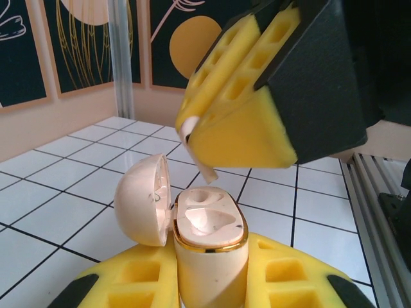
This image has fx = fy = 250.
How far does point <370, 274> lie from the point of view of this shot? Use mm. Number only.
332
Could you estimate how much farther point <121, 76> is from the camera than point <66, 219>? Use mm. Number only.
431
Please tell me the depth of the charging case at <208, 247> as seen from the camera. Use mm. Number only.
66
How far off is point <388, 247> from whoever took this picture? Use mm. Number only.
381
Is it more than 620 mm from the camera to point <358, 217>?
no
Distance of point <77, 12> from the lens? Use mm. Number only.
644
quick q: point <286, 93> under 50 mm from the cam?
no
